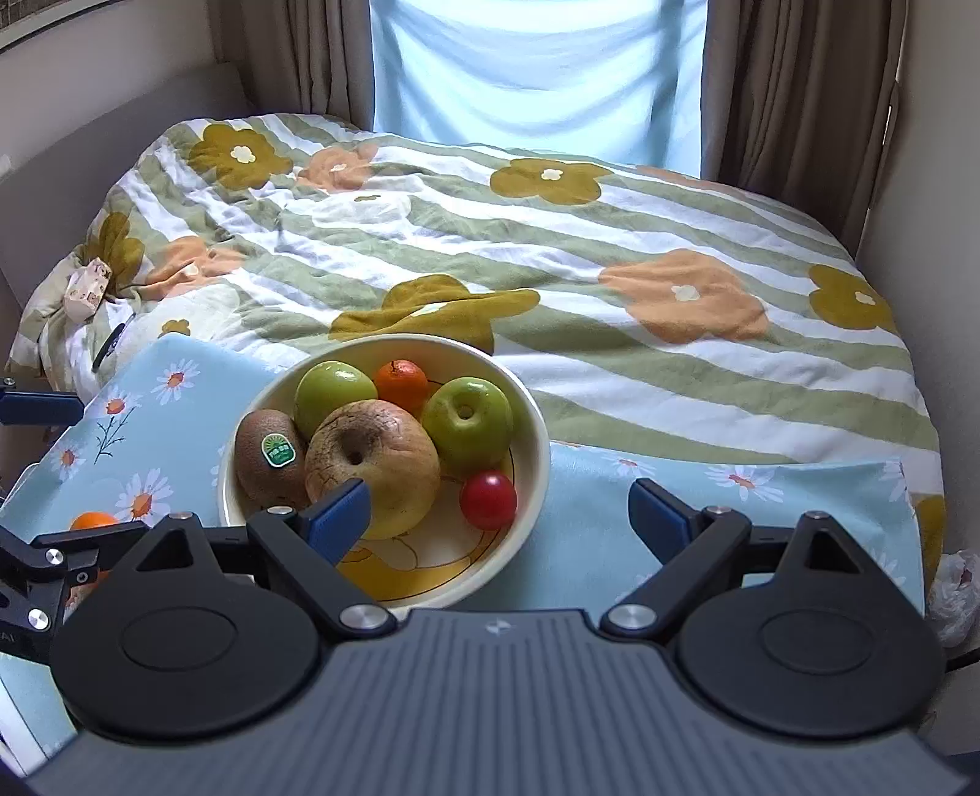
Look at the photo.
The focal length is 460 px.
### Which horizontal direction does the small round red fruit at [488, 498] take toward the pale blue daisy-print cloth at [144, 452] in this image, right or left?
left

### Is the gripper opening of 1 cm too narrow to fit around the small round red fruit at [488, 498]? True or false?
true

